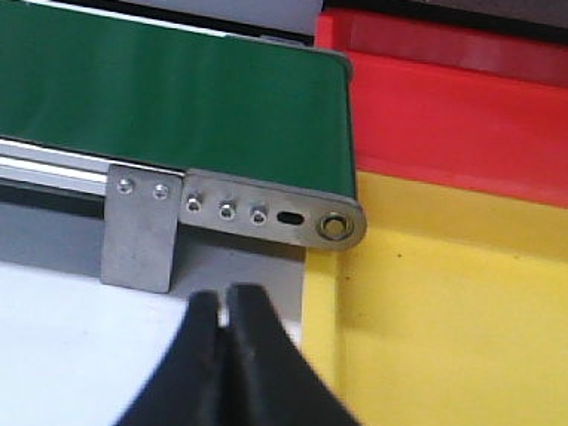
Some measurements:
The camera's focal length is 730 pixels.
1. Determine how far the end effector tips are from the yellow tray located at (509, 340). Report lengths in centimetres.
27.9 centimetres
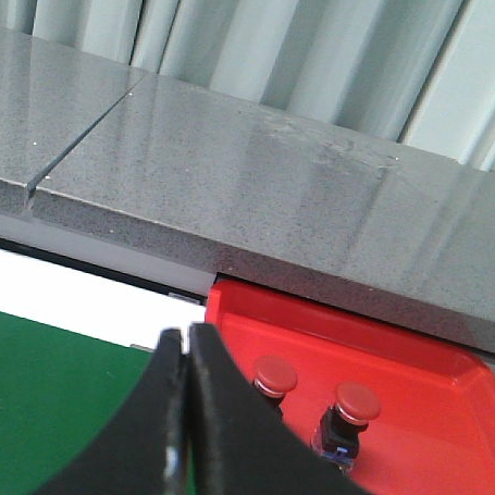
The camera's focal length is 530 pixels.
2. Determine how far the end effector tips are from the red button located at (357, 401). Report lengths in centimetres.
35.8 centimetres
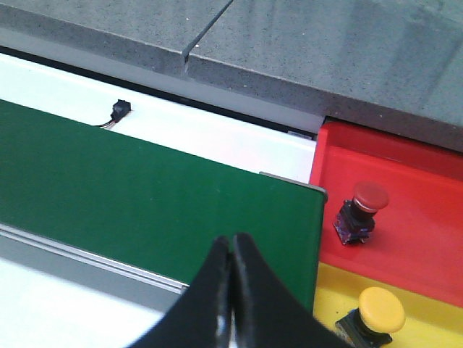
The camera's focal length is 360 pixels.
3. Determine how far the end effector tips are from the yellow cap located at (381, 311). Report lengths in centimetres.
23.3 centimetres
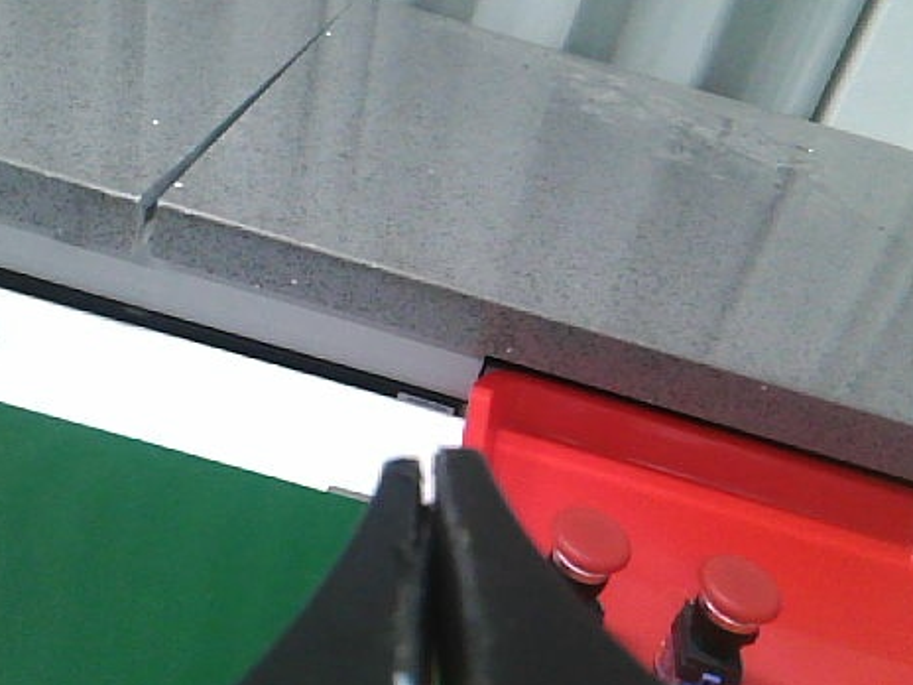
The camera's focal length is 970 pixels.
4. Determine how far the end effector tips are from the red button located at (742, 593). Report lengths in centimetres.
36.0 centimetres
